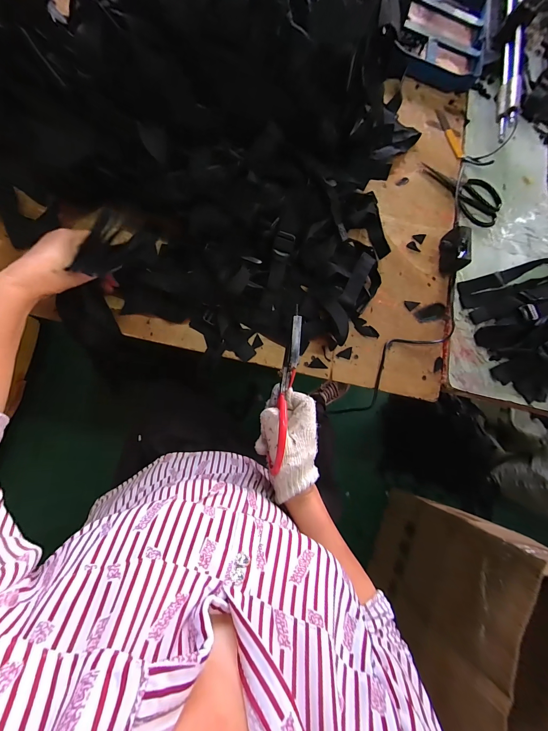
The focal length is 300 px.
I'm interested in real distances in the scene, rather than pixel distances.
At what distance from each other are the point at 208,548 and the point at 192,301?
0.33 metres

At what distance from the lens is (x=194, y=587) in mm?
215

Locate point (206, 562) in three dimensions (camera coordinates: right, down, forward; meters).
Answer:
(-0.053, 0.155, 0.233)

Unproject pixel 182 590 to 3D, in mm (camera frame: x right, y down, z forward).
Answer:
(-66, 162, 213)

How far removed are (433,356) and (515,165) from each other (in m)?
0.46

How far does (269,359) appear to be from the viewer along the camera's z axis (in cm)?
47.8

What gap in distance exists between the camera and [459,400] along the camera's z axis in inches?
42.22

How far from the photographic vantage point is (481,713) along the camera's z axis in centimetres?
63.4

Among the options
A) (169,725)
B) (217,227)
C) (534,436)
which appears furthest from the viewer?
(534,436)

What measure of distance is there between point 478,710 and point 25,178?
4.289 ft

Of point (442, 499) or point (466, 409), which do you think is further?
point (442, 499)

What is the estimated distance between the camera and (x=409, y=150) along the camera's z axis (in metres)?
0.56

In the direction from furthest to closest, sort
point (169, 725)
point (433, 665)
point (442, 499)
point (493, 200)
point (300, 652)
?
1. point (442, 499)
2. point (433, 665)
3. point (493, 200)
4. point (300, 652)
5. point (169, 725)

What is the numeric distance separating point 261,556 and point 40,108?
565mm

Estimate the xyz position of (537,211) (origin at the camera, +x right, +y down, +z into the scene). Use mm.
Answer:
(525, -307, 590)

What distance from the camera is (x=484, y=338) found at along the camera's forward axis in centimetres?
50.5

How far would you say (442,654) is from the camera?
2.436 ft

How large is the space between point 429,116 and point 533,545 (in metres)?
1.28

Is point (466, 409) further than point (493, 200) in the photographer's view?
Yes

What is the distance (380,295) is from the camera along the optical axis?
0.52 m

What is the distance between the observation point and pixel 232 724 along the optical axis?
0.16 meters

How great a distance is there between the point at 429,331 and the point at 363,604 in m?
0.42
